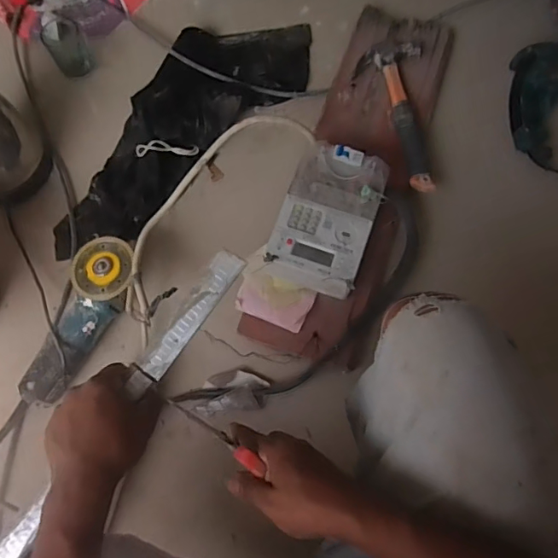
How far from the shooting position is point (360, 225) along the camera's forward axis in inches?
27.89

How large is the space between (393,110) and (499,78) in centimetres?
21.8

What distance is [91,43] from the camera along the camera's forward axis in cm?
99.8

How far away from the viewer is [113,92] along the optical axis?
0.982m

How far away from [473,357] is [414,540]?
6.14 inches

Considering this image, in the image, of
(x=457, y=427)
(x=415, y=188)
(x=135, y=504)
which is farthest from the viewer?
(x=415, y=188)

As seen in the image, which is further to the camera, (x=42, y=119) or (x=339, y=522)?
(x=42, y=119)

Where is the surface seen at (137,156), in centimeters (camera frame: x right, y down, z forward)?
(-24.7, -21.4, 87.9)

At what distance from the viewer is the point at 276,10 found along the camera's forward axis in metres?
1.014

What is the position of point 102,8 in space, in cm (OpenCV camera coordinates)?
(-35.6, -54.6, 101.4)

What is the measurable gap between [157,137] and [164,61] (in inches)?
7.52

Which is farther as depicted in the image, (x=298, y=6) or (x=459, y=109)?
(x=298, y=6)

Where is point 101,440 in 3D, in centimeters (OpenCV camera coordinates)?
(-14.5, 13.2, 41.0)

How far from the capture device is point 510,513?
0.389m

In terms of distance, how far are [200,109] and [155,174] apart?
0.137m

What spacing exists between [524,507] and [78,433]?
36.0 cm

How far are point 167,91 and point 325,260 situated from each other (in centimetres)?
44.8

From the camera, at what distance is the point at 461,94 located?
2.960ft

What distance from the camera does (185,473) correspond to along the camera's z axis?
74.0 cm

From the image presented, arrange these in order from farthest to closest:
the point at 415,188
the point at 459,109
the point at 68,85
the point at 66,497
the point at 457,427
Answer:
the point at 68,85 → the point at 459,109 → the point at 415,188 → the point at 457,427 → the point at 66,497

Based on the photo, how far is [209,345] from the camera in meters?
0.758

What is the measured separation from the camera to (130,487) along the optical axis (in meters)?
0.727
